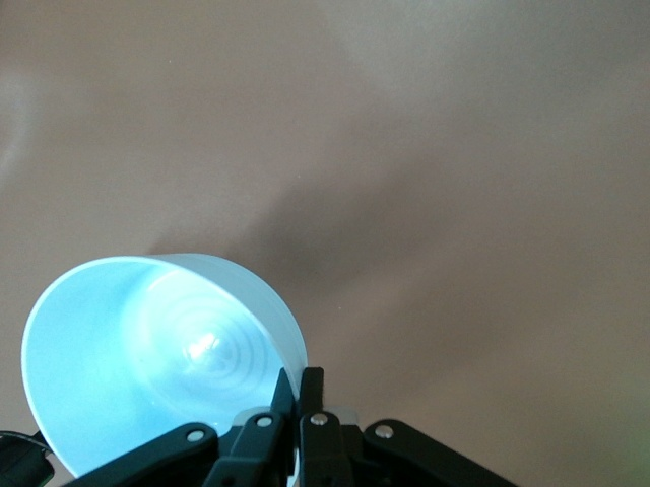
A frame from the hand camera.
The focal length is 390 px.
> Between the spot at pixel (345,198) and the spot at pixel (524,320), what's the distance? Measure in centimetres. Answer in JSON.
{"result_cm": 25.8}
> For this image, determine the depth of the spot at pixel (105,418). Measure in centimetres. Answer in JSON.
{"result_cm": 18.1}
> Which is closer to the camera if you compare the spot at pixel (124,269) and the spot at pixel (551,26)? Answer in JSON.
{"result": "spot at pixel (124,269)"}
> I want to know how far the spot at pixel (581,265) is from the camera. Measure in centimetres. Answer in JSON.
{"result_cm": 42.8}
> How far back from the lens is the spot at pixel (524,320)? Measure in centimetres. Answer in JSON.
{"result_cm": 46.7}
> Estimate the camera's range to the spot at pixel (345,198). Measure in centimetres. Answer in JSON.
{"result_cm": 45.0}
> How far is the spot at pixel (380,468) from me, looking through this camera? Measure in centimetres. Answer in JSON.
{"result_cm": 10.4}
